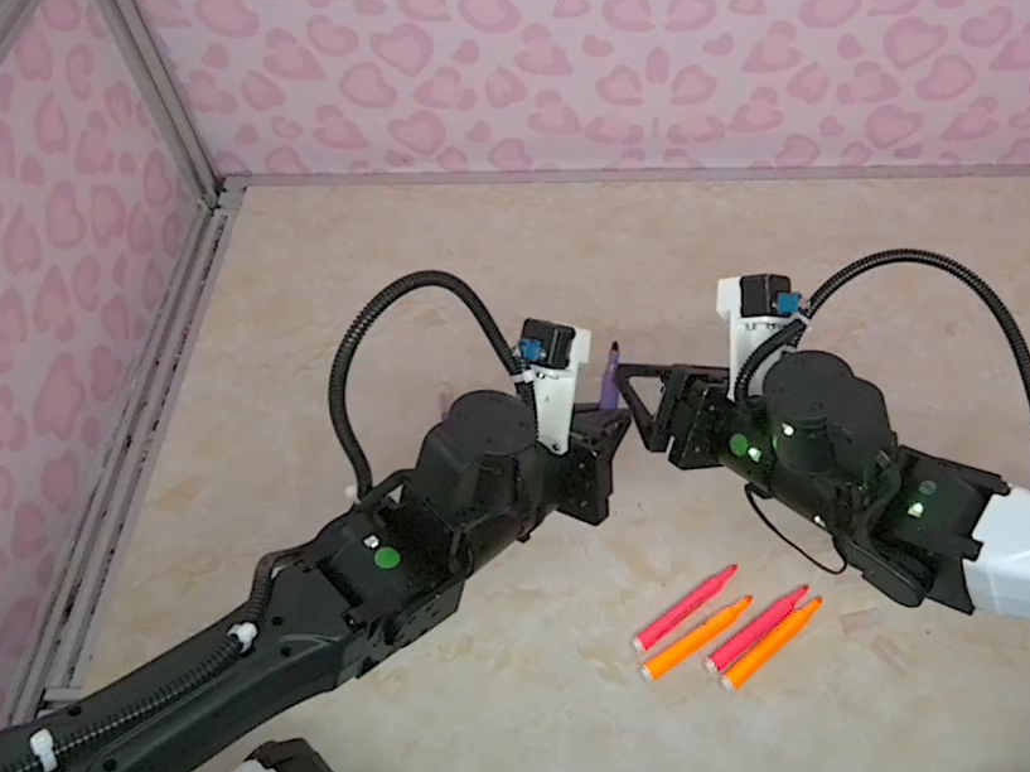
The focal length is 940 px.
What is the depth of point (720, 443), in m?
0.667
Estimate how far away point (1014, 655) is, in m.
0.852
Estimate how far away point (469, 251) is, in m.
1.161
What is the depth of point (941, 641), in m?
0.856
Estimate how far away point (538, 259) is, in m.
1.159
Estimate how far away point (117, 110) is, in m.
1.074
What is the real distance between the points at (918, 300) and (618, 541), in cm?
45.8
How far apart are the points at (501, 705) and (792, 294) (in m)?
0.458
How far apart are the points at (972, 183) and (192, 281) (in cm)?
100.1
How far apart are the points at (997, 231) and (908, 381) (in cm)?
27.3
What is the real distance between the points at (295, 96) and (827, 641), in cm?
86.2
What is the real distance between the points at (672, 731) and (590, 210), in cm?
61.5
